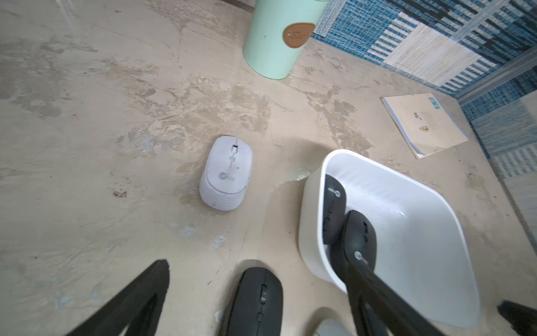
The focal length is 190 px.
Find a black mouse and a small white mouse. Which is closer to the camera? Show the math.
Black mouse: at (254, 313), depth ≈ 18.3 cm
Small white mouse: at (224, 181), depth ≈ 22.0 cm
Comparison: 18.3 < 22.0
Answer: black mouse
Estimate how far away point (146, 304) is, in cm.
7.8
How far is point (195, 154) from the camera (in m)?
0.254
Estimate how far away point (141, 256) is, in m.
0.192
